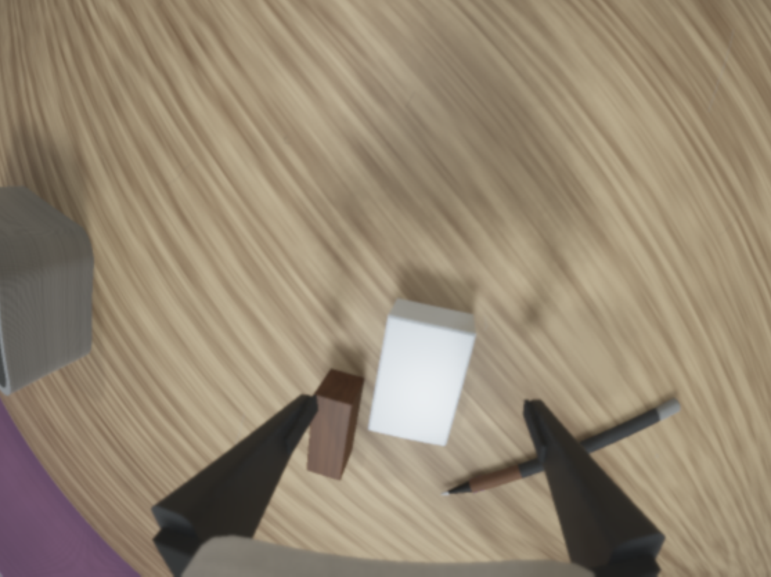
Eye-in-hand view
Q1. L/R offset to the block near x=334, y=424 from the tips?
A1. About 0.040 m left.

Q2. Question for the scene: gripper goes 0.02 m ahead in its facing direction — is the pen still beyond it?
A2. Yes

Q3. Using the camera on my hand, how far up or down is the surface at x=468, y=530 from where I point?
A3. Just 0.122 m down.

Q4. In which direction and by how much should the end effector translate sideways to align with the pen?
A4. Estimate: 0.088 m right.

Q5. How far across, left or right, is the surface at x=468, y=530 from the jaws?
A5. Just about 0.026 m right.

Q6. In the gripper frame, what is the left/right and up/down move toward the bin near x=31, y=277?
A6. Jog 0.225 m left and 0.048 m up.

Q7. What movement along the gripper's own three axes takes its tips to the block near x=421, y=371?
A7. 0.001 m right, 0.011 m up and 0.012 m forward in the gripper frame.

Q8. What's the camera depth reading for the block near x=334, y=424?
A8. 0.160 m.

